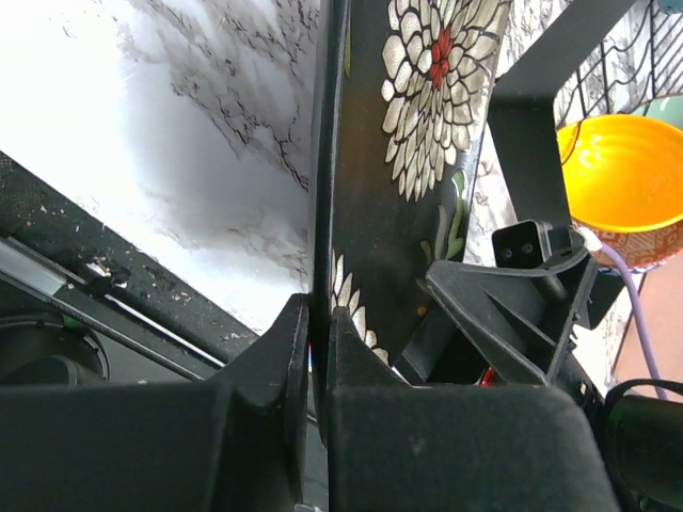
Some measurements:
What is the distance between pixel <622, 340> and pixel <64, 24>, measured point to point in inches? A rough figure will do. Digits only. 33
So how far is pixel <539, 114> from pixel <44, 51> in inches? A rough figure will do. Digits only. 10
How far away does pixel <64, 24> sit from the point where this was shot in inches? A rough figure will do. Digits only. 7
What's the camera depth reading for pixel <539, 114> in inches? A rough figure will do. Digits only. 10
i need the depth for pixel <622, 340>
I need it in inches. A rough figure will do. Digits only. 28
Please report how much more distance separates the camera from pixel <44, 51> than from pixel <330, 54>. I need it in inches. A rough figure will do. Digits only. 3
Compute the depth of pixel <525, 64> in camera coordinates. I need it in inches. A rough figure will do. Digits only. 11
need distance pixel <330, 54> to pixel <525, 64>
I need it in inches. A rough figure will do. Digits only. 10
